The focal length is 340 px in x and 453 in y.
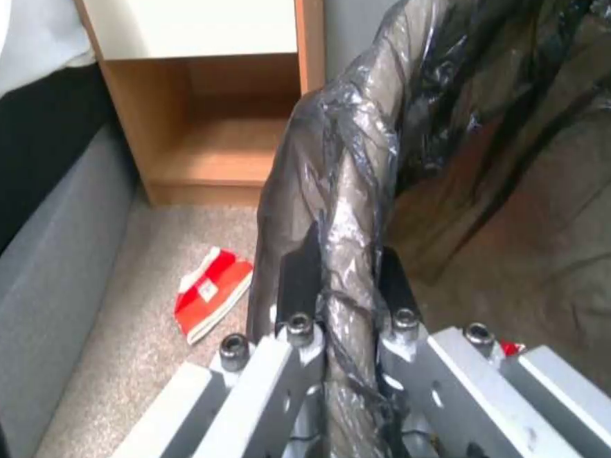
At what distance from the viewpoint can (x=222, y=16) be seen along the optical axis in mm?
558

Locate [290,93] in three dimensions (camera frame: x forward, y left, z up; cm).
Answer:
(94.1, 4.2, 28.5)

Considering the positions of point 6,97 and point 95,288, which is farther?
point 95,288

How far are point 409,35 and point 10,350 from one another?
596mm

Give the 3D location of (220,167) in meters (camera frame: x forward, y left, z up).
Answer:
(0.783, 0.197, 0.108)

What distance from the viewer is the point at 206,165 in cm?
78.9

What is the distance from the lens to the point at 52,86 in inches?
21.83

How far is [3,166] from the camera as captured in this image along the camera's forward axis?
476 millimetres

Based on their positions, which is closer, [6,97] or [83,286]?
[6,97]

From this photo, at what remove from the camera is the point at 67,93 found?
0.59 m

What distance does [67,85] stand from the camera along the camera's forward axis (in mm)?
587

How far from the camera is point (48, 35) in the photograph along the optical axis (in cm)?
53.4

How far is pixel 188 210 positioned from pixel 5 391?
1.371ft

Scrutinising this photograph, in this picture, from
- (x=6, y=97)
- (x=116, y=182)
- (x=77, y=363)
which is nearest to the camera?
(x=6, y=97)

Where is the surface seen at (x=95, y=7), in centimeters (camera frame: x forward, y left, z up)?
(58.3, 36.9, 29.2)

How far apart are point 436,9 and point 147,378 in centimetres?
59.0

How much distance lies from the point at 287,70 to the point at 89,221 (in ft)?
1.81

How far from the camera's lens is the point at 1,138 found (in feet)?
1.55

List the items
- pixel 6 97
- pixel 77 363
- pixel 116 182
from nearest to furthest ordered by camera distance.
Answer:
pixel 6 97 < pixel 77 363 < pixel 116 182

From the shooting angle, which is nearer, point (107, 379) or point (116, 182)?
point (107, 379)

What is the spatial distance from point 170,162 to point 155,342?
0.34 m

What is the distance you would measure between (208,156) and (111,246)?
0.852 feet

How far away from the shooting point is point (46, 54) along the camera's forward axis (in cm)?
53.1
